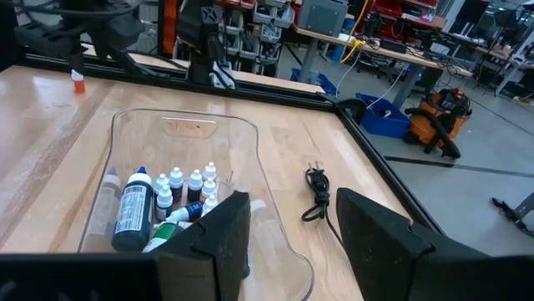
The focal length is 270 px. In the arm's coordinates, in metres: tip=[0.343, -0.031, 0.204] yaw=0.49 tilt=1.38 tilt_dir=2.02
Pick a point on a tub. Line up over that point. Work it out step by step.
Tub: at (265, 219)
Where the gripper would land: below the picture
Gap right in the picture ≈ 0.029 m
Gap up in the picture ≈ 0.180 m
Picture right, in the arm's axes = (cos(yaw), sin(yaw)) = (cos(0.49), sin(0.49)) = (0.882, 0.471)
Picture up, in the arm's axes = (-sin(yaw), cos(yaw)) = (-0.471, 0.882)
Move = gap right · picture right + gap up · picture up = 0.029 · (0.882, 0.471) + 0.180 · (-0.471, 0.882) = (-0.059, 0.172) m
New position = tip + move = (0.343, -0.031) + (-0.059, 0.172) = (0.284, 0.141) m
Length of the move = √((-0.059)² + 0.172²) = 0.182 m
Lined up before moving (within 0.02 m)? 0.182 ≥ 0.02, so no
